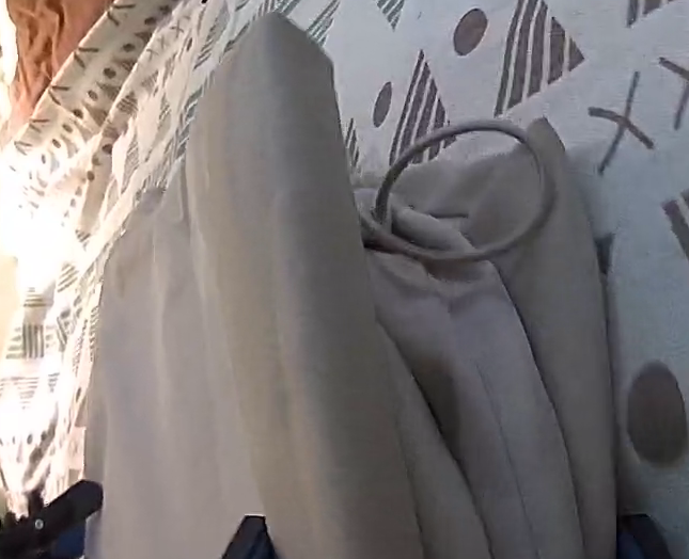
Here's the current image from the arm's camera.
Q: what is distance between the surface at (x=113, y=33) and the surface at (x=653, y=315)
(A) 755 mm
(B) 2343 mm
(C) 1330 mm
A: A
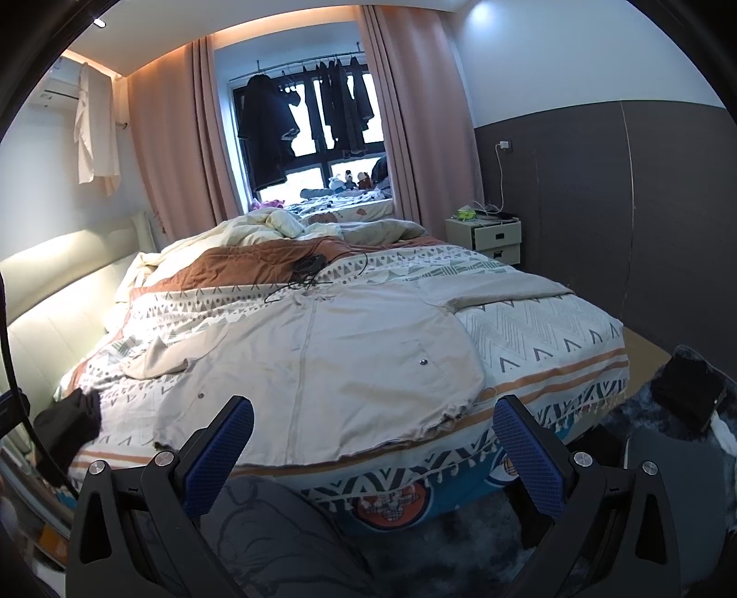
Q: what is distance between the surface at (x=173, y=261) and the surface at (x=236, y=392)
(A) 1674 mm
(B) 2584 mm
(C) 1084 mm
A: C
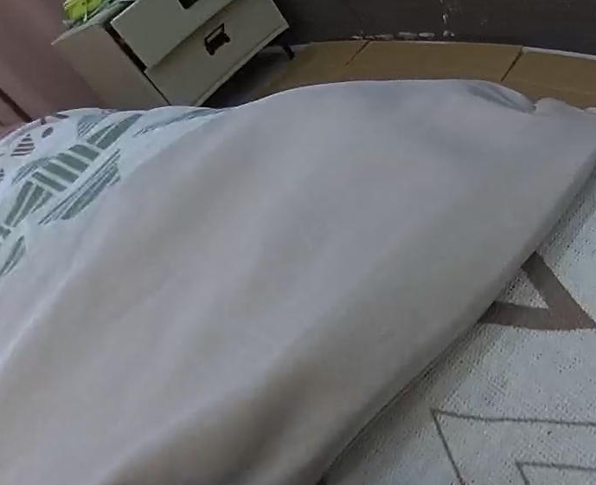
Q: what is distance between the surface at (x=579, y=179) and the surface at (x=214, y=399)
(A) 209 mm
(B) 115 mm
(C) 380 mm
A: B
